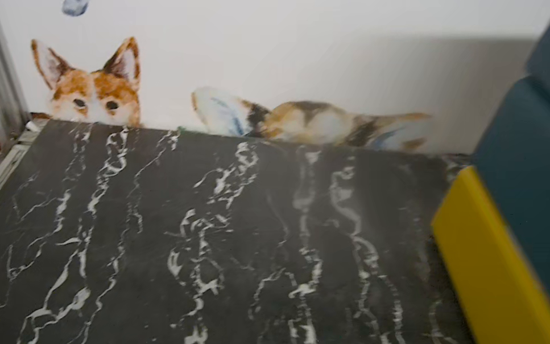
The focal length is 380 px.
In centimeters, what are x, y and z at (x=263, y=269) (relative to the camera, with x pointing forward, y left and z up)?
(34.6, 1.3, -8.2)

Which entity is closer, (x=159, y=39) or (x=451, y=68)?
(x=159, y=39)

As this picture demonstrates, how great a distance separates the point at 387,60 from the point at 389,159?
103mm

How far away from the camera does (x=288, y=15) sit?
0.43m

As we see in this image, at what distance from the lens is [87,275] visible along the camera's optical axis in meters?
0.31

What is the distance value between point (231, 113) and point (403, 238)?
0.24m

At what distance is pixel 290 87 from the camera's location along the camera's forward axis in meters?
0.48

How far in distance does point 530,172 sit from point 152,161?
1.084 ft

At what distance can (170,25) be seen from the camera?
0.43 m

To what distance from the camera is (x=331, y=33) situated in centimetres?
44.7

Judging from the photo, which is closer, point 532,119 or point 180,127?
point 532,119

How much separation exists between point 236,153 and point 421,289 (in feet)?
0.74

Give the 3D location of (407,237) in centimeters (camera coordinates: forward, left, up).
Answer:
(40.2, -11.7, -5.9)

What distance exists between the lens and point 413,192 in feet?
1.48

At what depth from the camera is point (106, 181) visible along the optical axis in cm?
39.5

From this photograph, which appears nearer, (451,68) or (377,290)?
(377,290)

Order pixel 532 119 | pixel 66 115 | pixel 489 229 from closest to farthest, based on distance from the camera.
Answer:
pixel 532 119 < pixel 489 229 < pixel 66 115

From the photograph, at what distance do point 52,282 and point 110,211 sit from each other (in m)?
0.09

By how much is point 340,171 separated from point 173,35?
0.787 ft

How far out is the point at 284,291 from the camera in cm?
33.4

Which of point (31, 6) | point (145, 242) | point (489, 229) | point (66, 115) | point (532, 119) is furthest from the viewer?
point (66, 115)

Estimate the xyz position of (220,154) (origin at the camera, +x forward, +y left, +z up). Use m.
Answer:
(0.456, 0.068, 0.019)

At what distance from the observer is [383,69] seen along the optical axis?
47.5 cm
